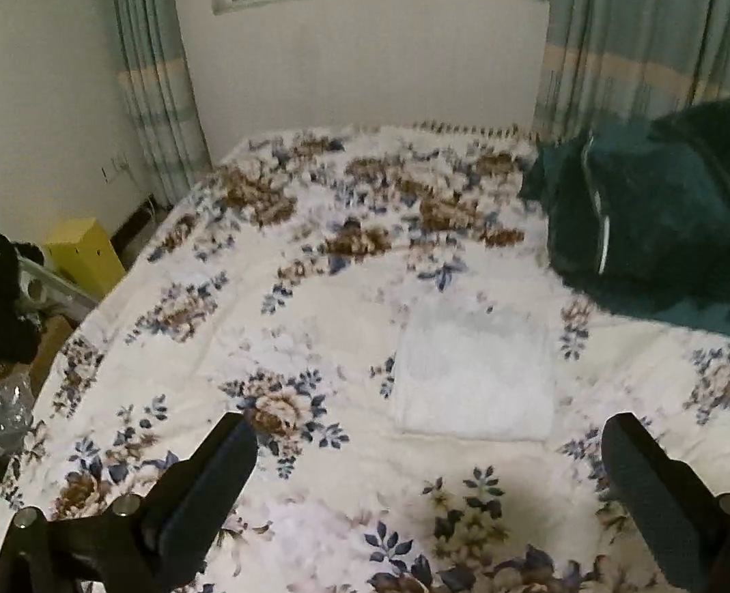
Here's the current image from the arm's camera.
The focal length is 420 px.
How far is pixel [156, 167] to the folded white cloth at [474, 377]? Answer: 1.94 m
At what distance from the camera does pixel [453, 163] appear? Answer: 1.15 m
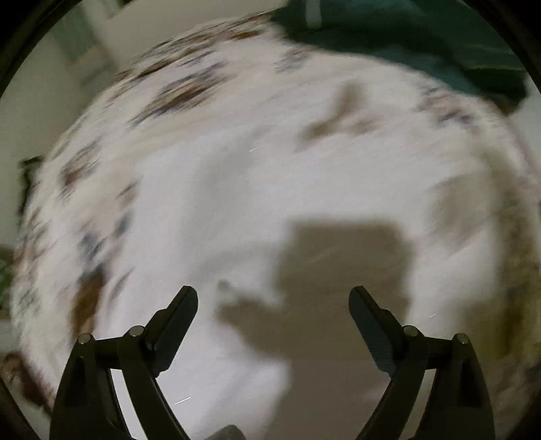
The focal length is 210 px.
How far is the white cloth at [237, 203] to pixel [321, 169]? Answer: 0.10 m
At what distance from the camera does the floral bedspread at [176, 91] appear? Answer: 0.36 m
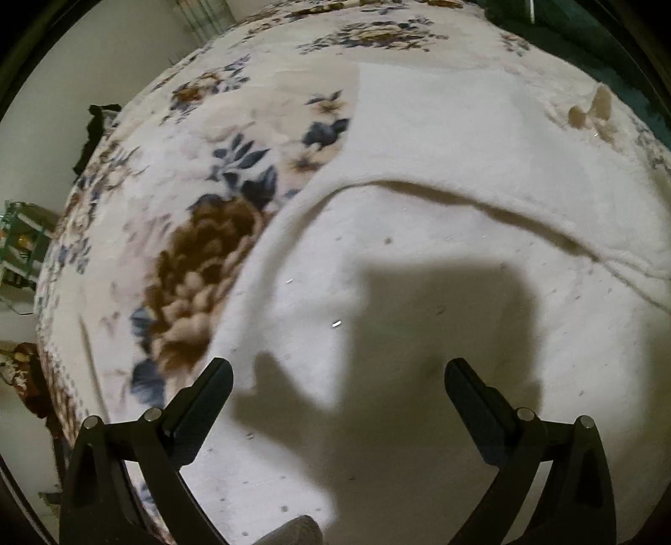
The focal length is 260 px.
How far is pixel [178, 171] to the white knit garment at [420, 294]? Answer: 0.26 m
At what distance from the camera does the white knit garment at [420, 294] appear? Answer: 0.14 m
